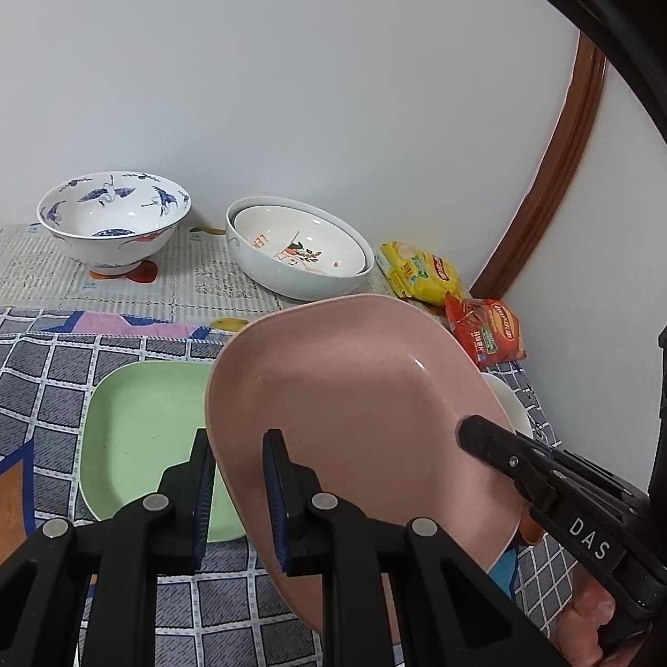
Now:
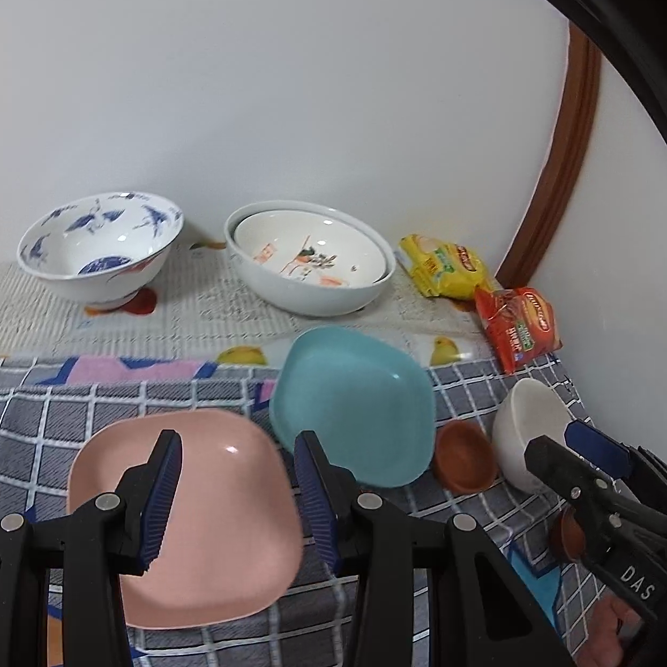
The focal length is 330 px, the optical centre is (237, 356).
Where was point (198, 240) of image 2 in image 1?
[197, 225]
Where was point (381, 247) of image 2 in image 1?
[363, 249]
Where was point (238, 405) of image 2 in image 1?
hidden
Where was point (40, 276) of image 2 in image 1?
[57, 234]
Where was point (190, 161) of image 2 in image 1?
[201, 152]
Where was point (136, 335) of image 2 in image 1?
[138, 299]
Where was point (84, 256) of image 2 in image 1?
[95, 225]
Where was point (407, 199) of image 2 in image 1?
[392, 209]
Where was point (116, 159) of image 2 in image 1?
[134, 141]
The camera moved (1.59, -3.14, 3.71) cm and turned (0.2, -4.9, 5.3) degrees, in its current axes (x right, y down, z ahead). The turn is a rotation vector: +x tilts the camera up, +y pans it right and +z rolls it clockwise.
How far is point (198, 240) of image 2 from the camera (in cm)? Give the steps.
Same point in image 1: (197, 225)
Lens distortion: too large to triangulate
Depth by eye ≈ 43.8 cm
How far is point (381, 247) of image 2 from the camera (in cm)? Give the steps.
Same point in image 1: (363, 249)
Lens distortion: too large to triangulate
Depth by eye ≈ 36.3 cm
